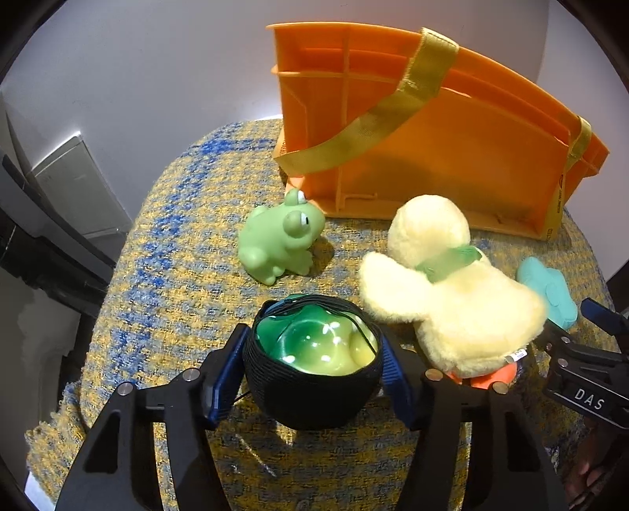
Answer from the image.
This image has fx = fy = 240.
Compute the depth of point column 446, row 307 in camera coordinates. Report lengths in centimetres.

~9.1 centimetres

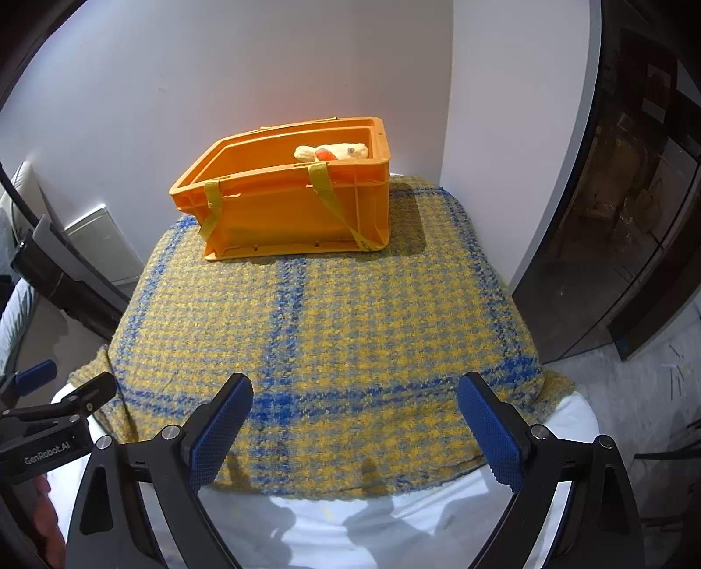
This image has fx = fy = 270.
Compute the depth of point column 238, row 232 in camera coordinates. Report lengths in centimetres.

~35.1 centimetres

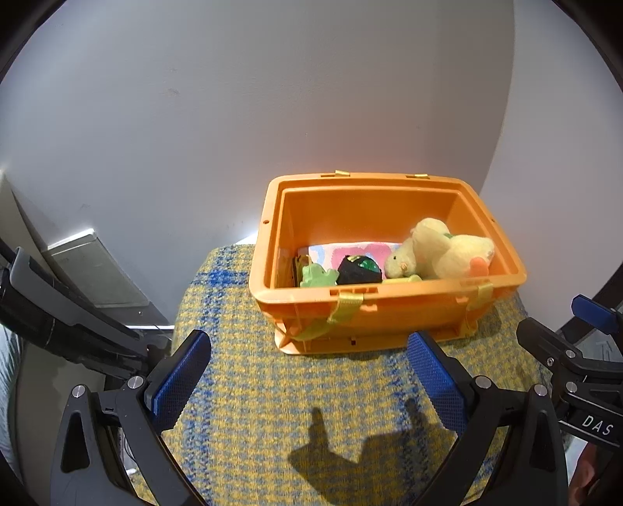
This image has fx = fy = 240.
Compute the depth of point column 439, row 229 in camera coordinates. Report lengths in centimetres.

~24.8 centimetres

